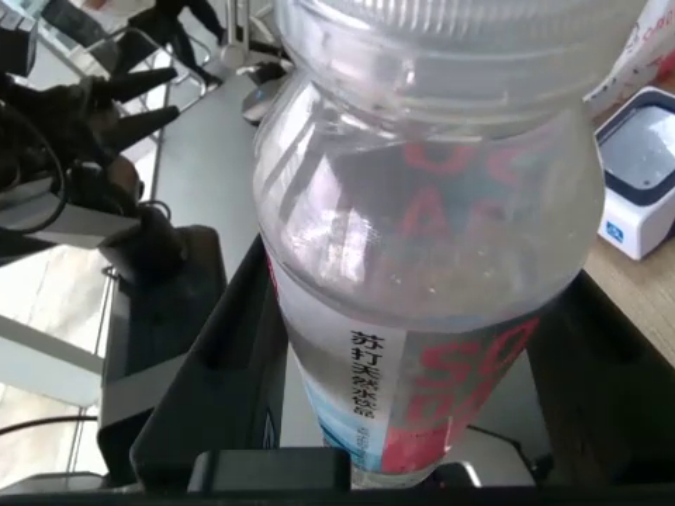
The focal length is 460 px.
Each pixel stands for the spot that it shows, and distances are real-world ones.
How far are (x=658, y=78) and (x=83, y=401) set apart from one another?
8.199ft

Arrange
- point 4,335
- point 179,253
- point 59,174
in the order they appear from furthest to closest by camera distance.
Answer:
point 4,335, point 179,253, point 59,174

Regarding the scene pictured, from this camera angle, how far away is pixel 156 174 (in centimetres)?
285.8

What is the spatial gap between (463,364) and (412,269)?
0.085ft

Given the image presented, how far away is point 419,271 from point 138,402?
1.626 ft

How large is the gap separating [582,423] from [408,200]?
0.168 ft

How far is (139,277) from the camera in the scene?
1.865 feet

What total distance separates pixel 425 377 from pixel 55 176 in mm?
497

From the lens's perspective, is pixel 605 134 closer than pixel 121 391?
Yes

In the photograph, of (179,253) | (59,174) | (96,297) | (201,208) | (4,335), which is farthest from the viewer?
(96,297)

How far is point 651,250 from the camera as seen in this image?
1.240 ft

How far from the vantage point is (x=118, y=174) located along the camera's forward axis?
50.4cm

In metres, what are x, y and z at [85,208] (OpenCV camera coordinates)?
(-0.262, -0.046, 0.490)

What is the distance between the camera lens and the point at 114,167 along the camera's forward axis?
499 millimetres

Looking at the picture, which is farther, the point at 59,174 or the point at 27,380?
the point at 27,380

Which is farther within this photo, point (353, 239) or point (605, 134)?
point (605, 134)

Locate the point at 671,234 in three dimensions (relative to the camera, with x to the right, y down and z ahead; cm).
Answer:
(27.6, -1.6, 36.4)

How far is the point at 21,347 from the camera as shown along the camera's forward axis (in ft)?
6.283

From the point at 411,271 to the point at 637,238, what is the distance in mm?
361

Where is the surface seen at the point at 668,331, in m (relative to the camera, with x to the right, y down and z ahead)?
(0.256, 0.060, 0.340)

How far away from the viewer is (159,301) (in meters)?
0.560

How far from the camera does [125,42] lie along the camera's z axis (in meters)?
2.929

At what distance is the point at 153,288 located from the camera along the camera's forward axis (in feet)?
1.882
